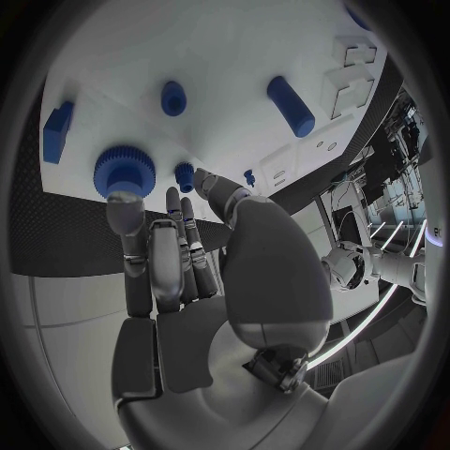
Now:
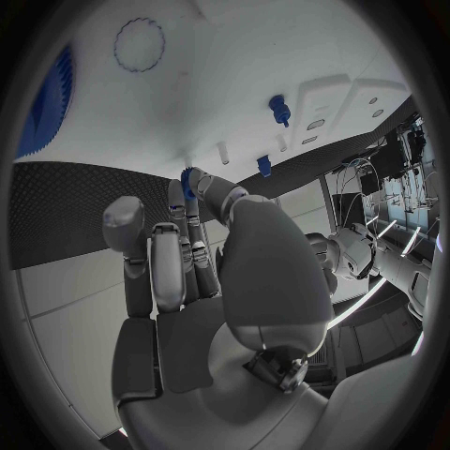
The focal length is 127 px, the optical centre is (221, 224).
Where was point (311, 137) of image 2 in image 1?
[281, 179]
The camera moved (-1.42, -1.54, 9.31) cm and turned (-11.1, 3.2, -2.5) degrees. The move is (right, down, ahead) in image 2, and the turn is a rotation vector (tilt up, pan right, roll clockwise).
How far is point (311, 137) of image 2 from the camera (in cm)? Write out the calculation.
In image 1: (281, 179)
Lens distortion: too large to triangulate
Estimated depth ≈ 14.5 cm
